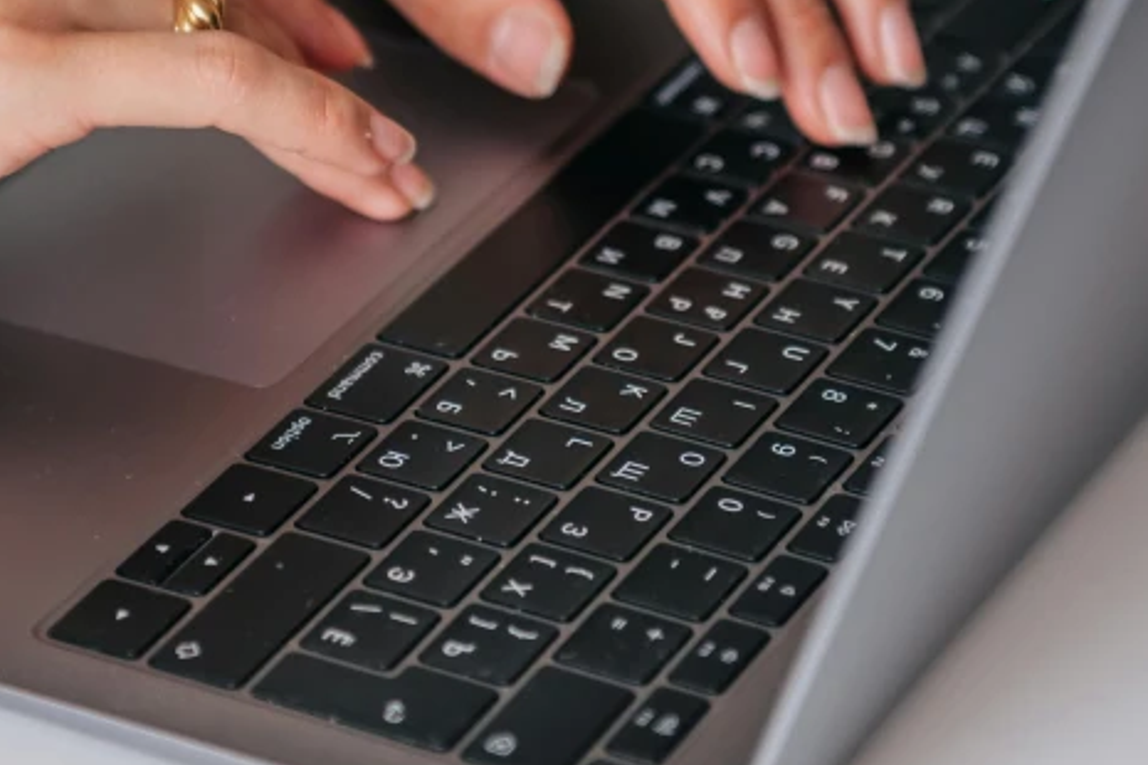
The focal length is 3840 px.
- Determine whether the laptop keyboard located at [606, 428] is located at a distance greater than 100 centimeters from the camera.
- no
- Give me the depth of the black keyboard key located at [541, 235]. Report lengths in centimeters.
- ~77.8 centimeters
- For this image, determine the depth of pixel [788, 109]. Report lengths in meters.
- ~0.818 meters
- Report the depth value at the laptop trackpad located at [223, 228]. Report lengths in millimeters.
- ~789 millimeters
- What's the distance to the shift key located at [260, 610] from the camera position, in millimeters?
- ~675 millimeters
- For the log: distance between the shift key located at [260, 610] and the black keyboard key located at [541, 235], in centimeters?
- ~12.9 centimeters
